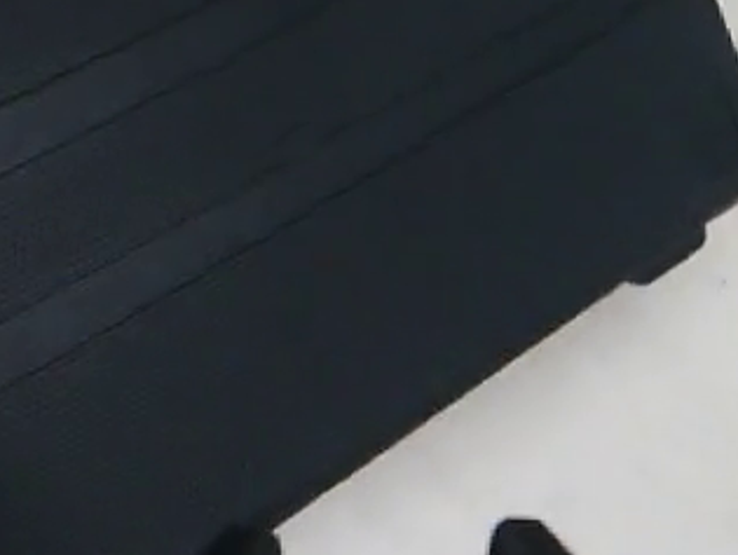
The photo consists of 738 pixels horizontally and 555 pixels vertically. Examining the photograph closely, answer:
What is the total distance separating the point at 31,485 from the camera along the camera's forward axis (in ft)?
0.82

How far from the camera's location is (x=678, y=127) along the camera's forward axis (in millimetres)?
319

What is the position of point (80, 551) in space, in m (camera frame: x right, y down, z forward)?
(-0.063, 0.060, 0.249)

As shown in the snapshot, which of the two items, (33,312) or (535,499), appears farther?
(535,499)

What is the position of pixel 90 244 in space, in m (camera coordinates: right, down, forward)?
(-0.065, -0.008, 0.268)

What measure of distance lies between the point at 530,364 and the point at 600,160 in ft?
0.26

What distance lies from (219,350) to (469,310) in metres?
0.06

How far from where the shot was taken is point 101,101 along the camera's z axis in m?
0.28

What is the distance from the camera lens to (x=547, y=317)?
0.30 metres

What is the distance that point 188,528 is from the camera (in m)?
0.26

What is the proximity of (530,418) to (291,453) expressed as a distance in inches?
4.39

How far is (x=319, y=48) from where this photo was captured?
0.978 feet

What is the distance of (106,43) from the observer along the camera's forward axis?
28.3 cm

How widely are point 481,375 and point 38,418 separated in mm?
108

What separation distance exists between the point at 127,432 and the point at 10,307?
0.04m

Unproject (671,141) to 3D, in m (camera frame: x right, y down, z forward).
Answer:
(0.082, -0.037, 0.318)

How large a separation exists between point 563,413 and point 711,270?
0.251 ft

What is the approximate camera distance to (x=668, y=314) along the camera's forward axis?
382mm

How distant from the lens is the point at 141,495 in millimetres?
256

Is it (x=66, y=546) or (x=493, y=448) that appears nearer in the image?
(x=66, y=546)
